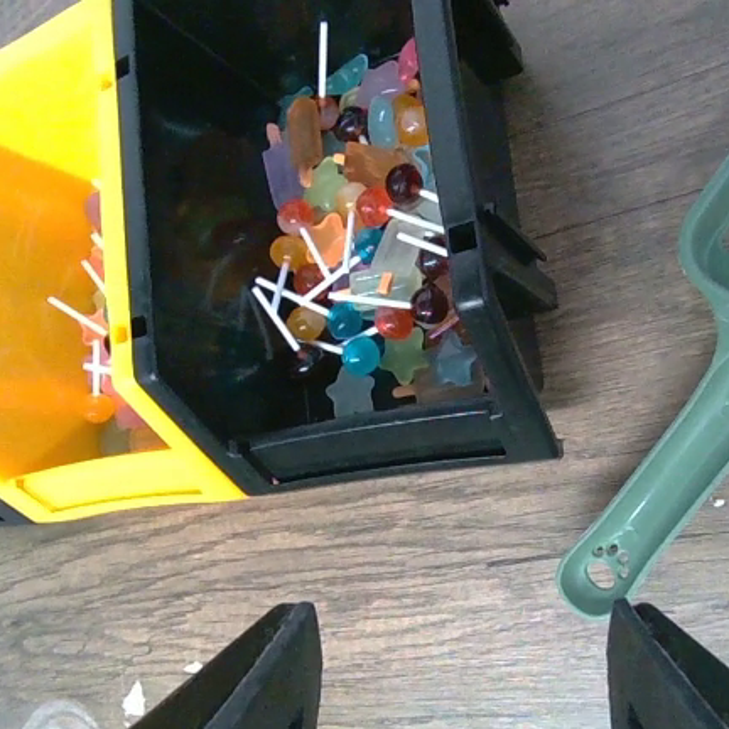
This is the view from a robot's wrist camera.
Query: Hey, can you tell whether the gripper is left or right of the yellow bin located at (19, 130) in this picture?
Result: Right
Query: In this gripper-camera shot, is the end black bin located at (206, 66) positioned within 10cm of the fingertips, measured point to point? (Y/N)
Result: N
